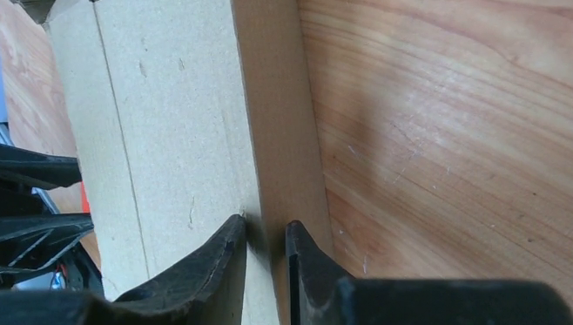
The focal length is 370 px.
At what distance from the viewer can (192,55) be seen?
0.145m

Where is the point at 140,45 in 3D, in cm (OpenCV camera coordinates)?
(-6.4, -5.1, 16.4)

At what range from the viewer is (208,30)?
0.453 ft

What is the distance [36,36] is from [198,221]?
0.413 metres

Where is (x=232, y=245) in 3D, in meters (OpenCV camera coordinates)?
(-0.016, 0.024, 0.109)

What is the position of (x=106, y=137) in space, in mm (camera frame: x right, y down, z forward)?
(-96, -13, 197)

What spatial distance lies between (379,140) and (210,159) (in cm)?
6.9

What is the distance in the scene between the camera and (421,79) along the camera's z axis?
139 mm

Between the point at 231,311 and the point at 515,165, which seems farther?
the point at 515,165

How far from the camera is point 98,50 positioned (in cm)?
18.6

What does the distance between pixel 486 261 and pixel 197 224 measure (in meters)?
0.115

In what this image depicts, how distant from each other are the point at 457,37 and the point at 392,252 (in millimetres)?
88

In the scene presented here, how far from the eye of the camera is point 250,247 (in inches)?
5.63

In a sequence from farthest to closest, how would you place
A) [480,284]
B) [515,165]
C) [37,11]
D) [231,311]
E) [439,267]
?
[37,11]
[439,267]
[515,165]
[231,311]
[480,284]

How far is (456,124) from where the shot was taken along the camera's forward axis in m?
0.133

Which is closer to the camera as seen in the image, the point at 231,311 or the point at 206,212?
the point at 231,311

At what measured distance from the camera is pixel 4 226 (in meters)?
0.240

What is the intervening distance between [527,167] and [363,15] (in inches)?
3.22

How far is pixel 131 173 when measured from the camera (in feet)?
0.616

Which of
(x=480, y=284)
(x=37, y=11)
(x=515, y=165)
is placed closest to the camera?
(x=480, y=284)

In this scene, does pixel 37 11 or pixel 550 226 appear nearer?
pixel 550 226

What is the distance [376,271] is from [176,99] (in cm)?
11.5

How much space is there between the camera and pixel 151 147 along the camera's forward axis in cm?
17.2
